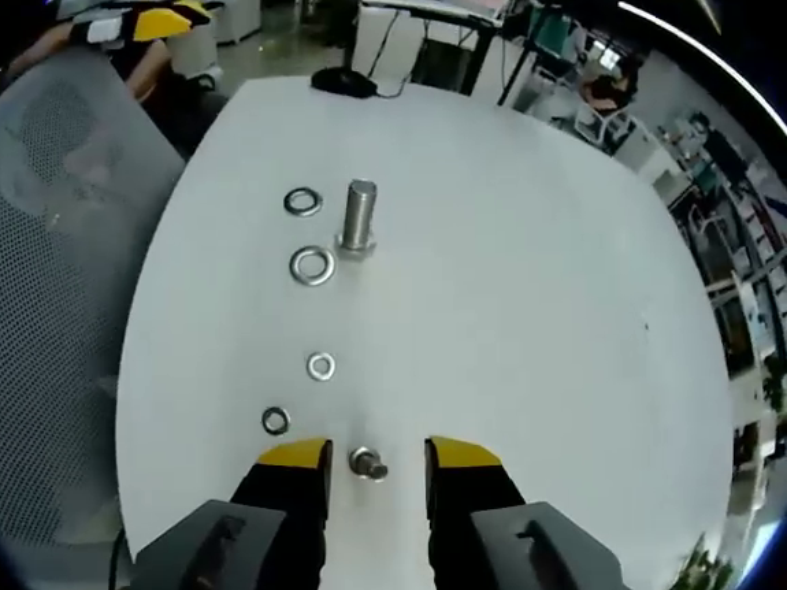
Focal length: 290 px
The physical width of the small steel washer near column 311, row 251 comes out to 4 cm.
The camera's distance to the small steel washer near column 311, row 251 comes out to 23 cm.
